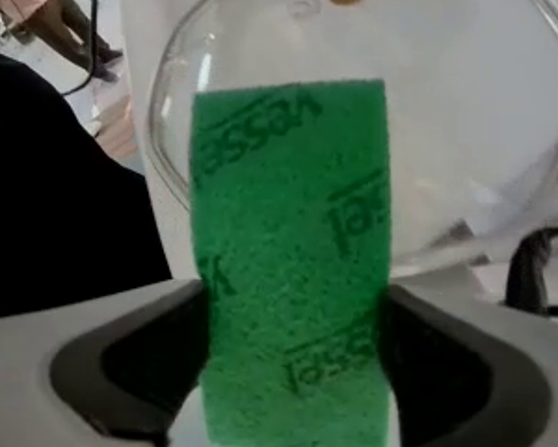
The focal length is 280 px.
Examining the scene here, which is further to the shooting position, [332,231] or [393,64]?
[393,64]

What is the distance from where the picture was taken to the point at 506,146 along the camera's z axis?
127mm

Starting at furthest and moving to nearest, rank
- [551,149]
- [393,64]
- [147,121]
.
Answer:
[147,121] > [393,64] > [551,149]

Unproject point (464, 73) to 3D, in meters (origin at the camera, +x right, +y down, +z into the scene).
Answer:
(0.119, -0.089, 0.139)

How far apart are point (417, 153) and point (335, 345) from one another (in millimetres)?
110

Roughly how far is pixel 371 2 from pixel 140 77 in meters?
0.210

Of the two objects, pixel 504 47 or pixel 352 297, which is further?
pixel 504 47

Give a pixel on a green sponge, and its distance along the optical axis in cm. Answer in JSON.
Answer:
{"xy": [291, 246], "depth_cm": 10.5}

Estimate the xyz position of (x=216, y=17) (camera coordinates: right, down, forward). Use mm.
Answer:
(-62, -184, 210)

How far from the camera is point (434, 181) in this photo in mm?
142

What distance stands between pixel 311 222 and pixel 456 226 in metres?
0.088

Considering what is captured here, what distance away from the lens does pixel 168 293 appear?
0.101 metres

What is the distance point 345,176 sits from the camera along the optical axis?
0.097 m

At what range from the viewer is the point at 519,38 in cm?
12.3

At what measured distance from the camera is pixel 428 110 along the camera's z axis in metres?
0.147

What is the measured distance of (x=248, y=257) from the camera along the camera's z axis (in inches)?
4.25

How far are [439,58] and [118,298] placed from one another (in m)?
0.214

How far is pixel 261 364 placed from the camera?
117 millimetres
